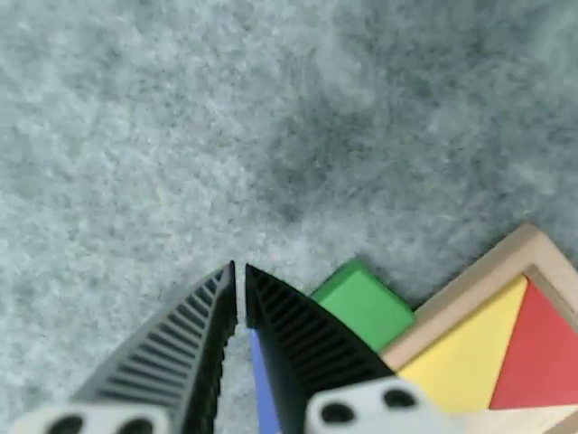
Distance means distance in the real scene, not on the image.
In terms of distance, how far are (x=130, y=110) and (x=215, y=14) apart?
38 mm

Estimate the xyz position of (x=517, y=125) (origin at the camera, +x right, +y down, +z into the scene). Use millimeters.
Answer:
(75, -31, 134)

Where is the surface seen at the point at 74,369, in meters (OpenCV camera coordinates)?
(-0.088, 0.062, 0.169)

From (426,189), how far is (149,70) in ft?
0.319

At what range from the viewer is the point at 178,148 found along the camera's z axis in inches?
5.14

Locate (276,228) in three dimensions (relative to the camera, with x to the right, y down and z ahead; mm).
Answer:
(-4, 3, 145)

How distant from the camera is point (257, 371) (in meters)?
0.170

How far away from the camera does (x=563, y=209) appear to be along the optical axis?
0.149m

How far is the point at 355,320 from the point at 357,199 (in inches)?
1.91

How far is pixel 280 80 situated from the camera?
0.123m

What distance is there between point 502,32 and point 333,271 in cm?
9.5

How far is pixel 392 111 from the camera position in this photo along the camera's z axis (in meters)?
0.129

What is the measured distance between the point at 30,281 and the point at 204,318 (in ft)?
0.286

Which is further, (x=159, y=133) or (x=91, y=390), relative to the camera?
(x=159, y=133)

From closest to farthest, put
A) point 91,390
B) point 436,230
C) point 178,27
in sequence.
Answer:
1. point 91,390
2. point 178,27
3. point 436,230

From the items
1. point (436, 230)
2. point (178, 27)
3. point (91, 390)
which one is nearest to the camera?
point (91, 390)

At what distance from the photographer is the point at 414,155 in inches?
5.37

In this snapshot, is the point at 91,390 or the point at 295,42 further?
the point at 295,42

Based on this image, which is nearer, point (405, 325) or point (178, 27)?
point (178, 27)

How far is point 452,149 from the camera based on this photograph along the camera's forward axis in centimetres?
13.6

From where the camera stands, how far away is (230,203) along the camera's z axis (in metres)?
0.140

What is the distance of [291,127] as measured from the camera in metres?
0.130

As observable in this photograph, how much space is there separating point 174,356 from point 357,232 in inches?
3.22
